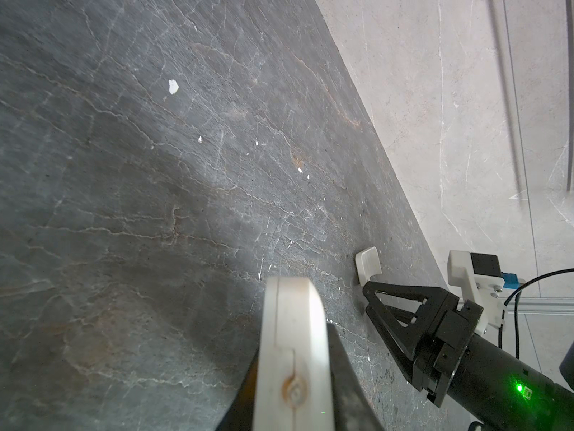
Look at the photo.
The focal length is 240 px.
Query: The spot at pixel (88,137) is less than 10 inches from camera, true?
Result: Yes.
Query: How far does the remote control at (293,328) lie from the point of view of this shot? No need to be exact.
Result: 3 inches.
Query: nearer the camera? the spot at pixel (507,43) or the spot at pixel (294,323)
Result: The spot at pixel (294,323).
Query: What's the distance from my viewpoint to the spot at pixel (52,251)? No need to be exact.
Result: 4 inches.
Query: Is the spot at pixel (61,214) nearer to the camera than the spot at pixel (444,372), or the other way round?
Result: The spot at pixel (61,214).
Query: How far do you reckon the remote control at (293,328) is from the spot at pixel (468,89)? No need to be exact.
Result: 20 inches.
